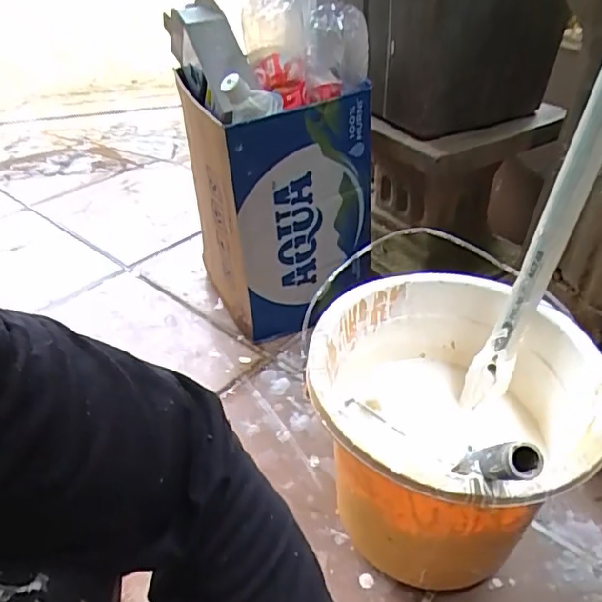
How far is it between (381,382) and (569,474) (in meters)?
0.268

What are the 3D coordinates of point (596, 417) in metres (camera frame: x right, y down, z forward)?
(0.263, 0.104, 0.509)

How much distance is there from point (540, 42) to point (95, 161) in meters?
1.285

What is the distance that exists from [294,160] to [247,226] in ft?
0.418

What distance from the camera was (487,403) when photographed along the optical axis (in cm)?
66.0

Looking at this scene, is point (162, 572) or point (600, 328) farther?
point (600, 328)

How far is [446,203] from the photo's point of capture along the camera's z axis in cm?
97.5

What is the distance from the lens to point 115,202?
1460 millimetres

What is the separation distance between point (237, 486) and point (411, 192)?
0.788 metres

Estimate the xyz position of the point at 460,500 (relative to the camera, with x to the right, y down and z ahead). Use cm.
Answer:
(12.8, 16.0, 45.8)

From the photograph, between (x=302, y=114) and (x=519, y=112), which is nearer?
(x=302, y=114)

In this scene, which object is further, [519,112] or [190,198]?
[190,198]

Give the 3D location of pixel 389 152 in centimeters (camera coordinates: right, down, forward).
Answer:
(14.8, -24.8, 95.7)

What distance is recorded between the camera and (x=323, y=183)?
2.822 feet

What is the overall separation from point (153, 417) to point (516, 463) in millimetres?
256

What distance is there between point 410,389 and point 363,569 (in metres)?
0.216

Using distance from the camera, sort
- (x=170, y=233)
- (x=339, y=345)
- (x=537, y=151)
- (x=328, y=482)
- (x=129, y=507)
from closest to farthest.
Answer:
(x=129, y=507), (x=339, y=345), (x=328, y=482), (x=537, y=151), (x=170, y=233)

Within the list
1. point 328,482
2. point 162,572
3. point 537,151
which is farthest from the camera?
point 537,151

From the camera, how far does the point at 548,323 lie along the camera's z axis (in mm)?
613

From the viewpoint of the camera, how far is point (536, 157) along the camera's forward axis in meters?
0.988

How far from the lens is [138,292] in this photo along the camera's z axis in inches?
45.07

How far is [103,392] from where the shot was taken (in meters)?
0.276

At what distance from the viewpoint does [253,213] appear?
0.846 metres
